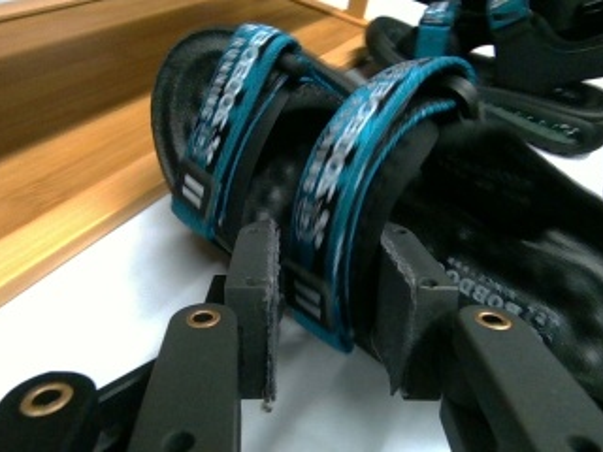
Query: is the teal webbing strap at (349,177) further away than 0.2 metres from cam
(Y/N)
Result: N.
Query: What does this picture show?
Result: A dark two-jawed gripper is closing around a strap on a black sandal, with another piece of similar footwear behind it and a wooden object to the left.
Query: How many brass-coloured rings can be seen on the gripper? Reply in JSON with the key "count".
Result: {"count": 3}
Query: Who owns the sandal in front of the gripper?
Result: The photo can't tell us who owns it.
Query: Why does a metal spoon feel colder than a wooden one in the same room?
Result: Metal conducts heat away from your hand faster than wood does, so it feels colder even at the same temperature.
